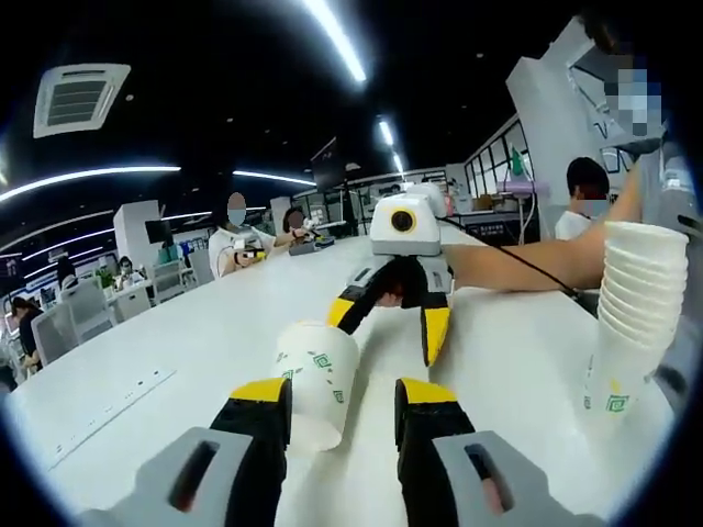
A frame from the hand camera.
[request] Let me know the depth of point x=216, y=349. [mm] Roughly is fine.
[reply] Approximately 304 mm.
[request] What is the distance between the camera and point x=542, y=354 in mm? Roughly is fine.
[reply] Approximately 165 mm.
[request] For this image, determine the depth of point x=392, y=139. [mm] Roughly is fine.
[reply] Approximately 4604 mm.
